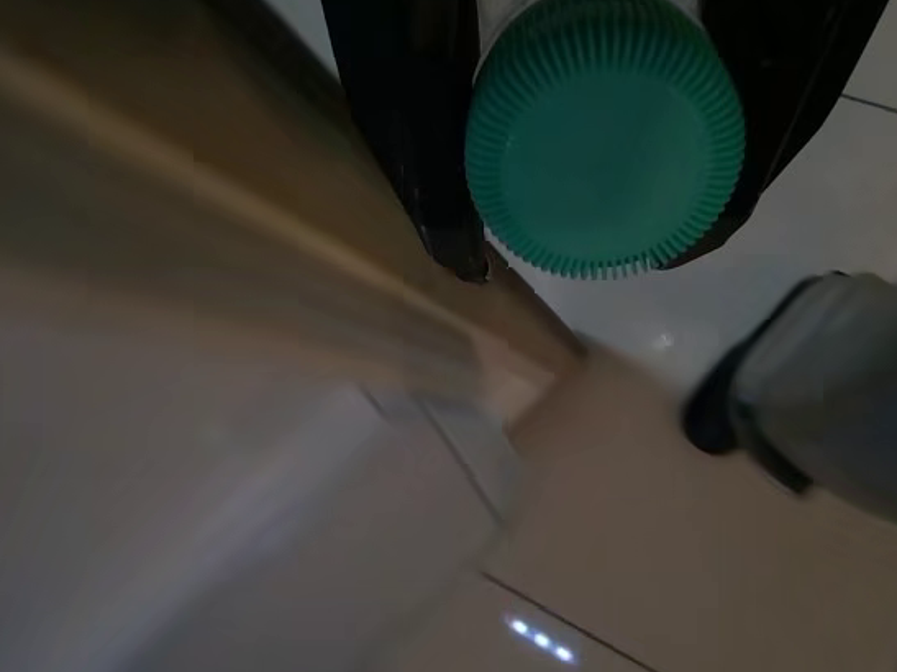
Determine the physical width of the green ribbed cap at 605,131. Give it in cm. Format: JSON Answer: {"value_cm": 3.1}
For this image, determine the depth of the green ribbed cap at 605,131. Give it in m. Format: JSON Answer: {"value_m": 0.069}
